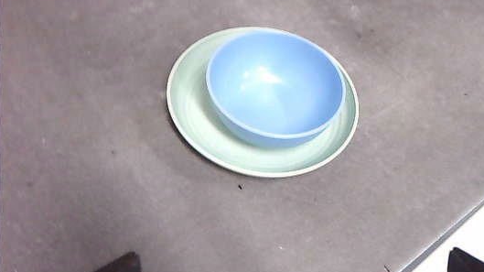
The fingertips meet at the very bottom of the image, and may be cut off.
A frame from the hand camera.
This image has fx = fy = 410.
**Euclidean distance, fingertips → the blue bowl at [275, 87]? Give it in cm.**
35.7cm

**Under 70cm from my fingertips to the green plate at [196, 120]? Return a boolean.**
True

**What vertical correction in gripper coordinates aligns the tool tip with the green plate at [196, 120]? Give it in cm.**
3.9cm down

